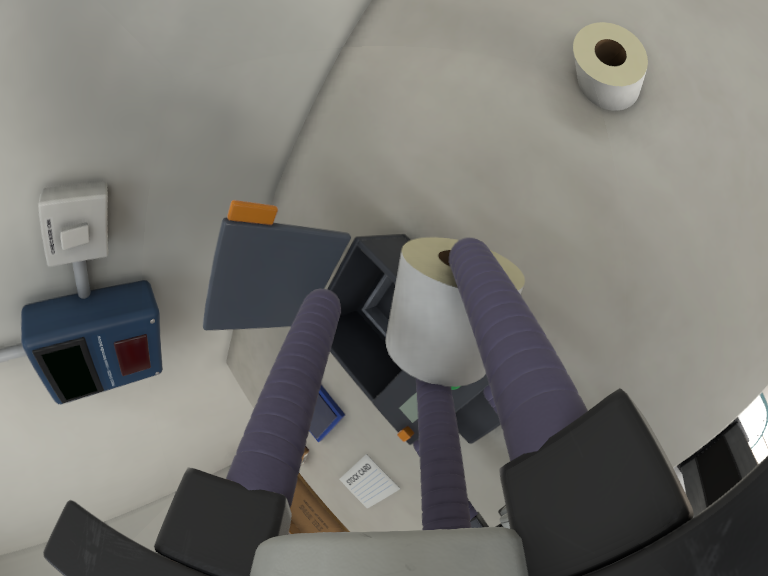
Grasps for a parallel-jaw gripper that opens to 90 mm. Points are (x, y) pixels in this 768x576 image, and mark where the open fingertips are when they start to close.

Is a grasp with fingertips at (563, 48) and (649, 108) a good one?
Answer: Yes

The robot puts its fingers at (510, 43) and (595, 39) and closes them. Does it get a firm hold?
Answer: No

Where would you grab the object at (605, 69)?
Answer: [[563, 61], [655, 84]]

